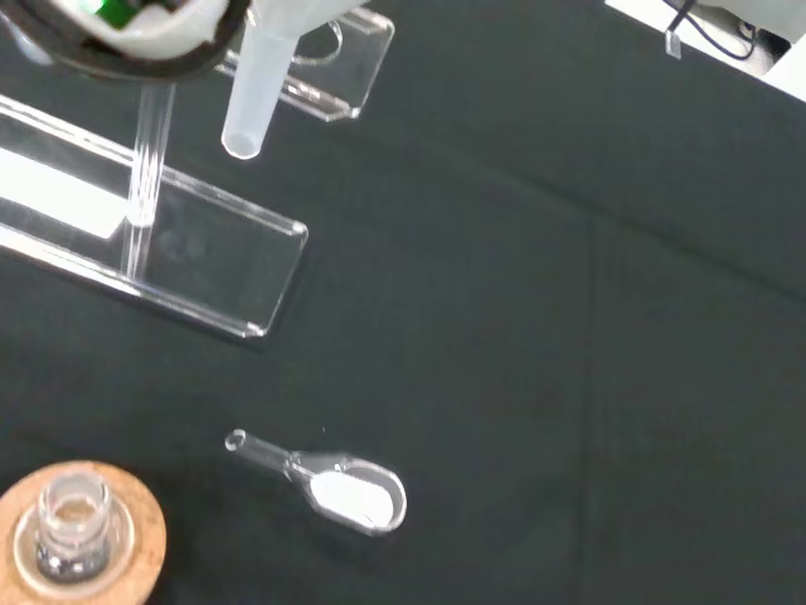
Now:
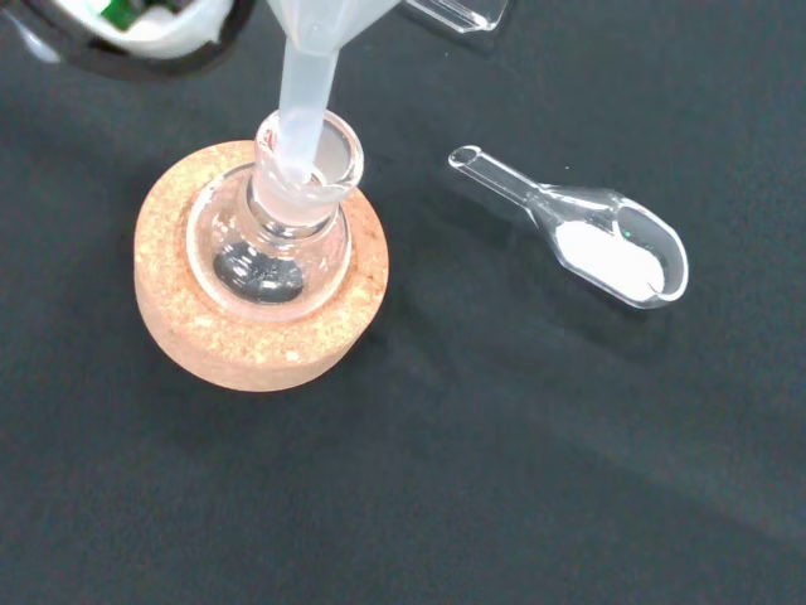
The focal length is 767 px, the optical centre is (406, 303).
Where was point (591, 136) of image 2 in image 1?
[342, 400]
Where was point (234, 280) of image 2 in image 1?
[51, 570]
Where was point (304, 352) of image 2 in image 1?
out of view
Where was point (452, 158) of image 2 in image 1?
[228, 441]
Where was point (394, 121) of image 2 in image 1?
[187, 414]
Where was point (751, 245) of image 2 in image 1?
[466, 466]
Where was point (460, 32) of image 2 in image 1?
[240, 336]
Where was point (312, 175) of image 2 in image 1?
[84, 515]
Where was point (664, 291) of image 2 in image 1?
[392, 518]
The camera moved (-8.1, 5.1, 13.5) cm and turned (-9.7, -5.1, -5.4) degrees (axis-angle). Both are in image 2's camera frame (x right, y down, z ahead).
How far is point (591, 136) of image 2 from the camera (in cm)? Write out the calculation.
In image 1: (342, 400)
Lens distortion: small
With the camera's turn undone = (342, 400) rotated by (9.7, 5.1, 5.4) degrees = (408, 266)
Shift in x = 408 - 591 = -183 px
Pixels from centre = 408 - 406 = 2 px
Depth = (focal length × move right - pixels from centre × move ahead) / shift = (767 × (-8.1) - 2 × 13.5) / (-183) = (-6212.7 - 27) / (-183) = -6239.7 / (-183) = 34.1 cm
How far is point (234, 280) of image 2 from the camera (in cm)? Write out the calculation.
In image 1: (51, 570)
Lens distortion: small
With the camera's turn undone = (51, 570) rotated by (9.7, 5.1, 5.4) degrees = (127, 396)
Shift in y = 396 - 280 = 116 px
Pixels from centre = 396 - 303 = 93 px
Depth = (focal length × move down - pixels from centre × move ahead) / shift = (767 × 5.1 - 93 × 13.5) / 116 = (3911.7 - 1255.5) / 116 = 2656.2 / 116 = 22.9 cm
